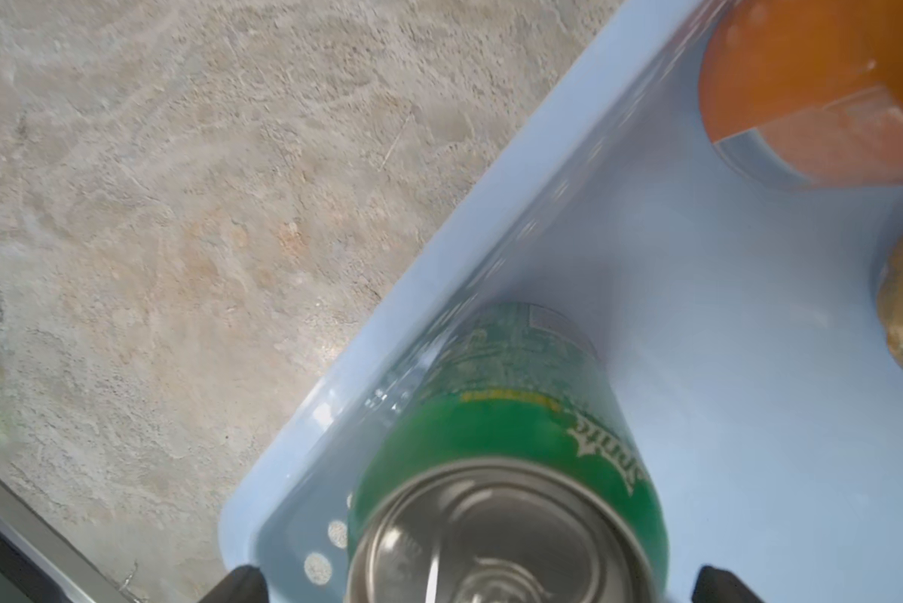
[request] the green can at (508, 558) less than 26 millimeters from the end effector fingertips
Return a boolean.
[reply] true
